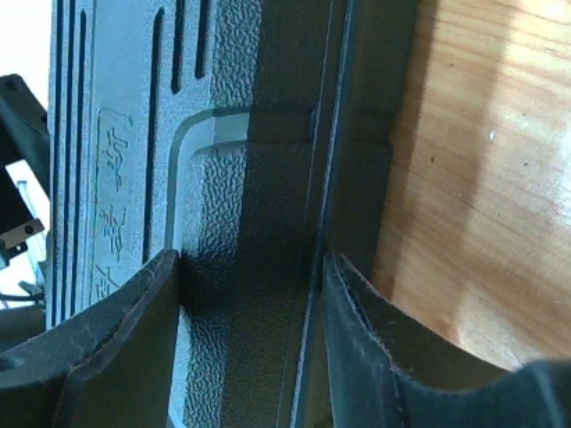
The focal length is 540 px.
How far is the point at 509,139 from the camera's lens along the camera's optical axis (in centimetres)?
13.6

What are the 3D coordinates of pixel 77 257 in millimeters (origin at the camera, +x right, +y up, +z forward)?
(-81, -17, 209)

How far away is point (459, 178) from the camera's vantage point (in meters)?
0.15

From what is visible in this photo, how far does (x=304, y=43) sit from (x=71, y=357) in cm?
8.2

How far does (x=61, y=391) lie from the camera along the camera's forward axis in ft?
0.22

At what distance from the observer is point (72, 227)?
209mm

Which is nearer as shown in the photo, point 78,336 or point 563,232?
point 78,336

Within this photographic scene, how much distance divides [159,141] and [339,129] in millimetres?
50

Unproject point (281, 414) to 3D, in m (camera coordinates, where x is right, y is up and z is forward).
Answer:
(-0.001, -0.055, 0.151)

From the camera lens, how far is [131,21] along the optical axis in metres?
0.16

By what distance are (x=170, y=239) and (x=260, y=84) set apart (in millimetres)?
53

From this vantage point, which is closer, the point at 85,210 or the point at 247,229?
the point at 247,229

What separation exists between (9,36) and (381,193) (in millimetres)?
715

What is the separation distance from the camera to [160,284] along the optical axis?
0.393 ft

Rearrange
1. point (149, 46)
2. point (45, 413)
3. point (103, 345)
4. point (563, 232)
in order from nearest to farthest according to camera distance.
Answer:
point (45, 413) → point (103, 345) → point (563, 232) → point (149, 46)

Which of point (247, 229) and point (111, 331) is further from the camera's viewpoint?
point (247, 229)

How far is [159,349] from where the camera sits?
119 millimetres

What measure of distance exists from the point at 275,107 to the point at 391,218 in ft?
0.21

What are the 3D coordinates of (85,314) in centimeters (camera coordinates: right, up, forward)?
(-3.5, -1.8, 9.6)

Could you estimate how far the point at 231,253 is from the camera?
0.431 feet

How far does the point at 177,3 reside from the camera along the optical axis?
13.3cm

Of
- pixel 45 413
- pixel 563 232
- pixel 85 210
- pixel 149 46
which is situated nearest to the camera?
pixel 45 413
